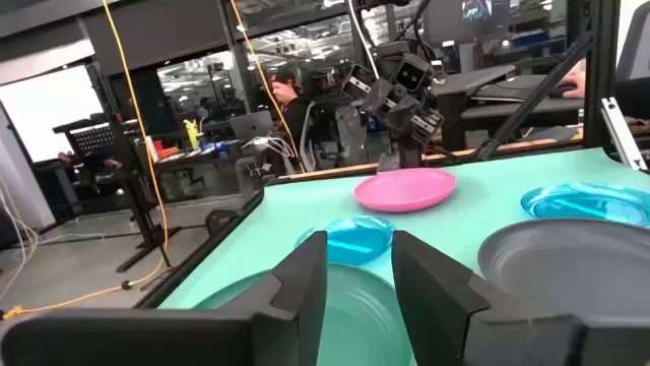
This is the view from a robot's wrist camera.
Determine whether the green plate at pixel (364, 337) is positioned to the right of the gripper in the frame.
Yep.
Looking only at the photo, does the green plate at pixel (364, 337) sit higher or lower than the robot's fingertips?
The green plate at pixel (364, 337) is lower in the photo.
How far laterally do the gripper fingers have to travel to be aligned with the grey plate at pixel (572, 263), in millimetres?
The side offset from the fingertips to the grey plate at pixel (572, 263) works out to 257mm to the right.
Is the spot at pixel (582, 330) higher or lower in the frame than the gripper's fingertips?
The spot at pixel (582, 330) is lower in the frame.
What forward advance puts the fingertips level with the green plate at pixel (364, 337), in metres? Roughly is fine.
The along-axis distance from the fingertips to the green plate at pixel (364, 337) works out to 0.15m.
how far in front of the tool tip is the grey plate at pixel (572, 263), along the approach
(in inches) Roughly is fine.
Along the gripper's pointing direction, the grey plate at pixel (572, 263) lies ahead of the fingertips by 8in.
